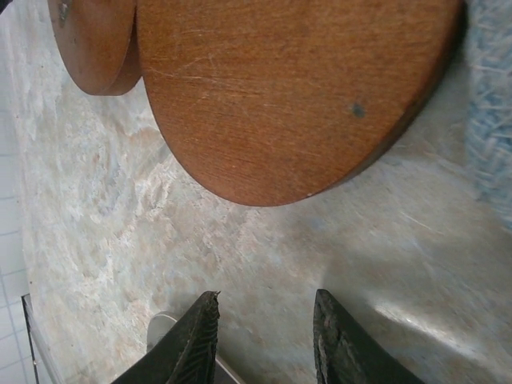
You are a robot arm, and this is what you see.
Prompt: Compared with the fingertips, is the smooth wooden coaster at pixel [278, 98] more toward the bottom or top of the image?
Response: Top.

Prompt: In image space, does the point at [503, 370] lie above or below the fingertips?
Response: Below.

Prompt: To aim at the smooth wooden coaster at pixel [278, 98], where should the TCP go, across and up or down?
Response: Right: 0.3cm, up: 5.9cm.

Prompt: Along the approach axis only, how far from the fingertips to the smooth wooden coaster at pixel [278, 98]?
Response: About 1.3cm.

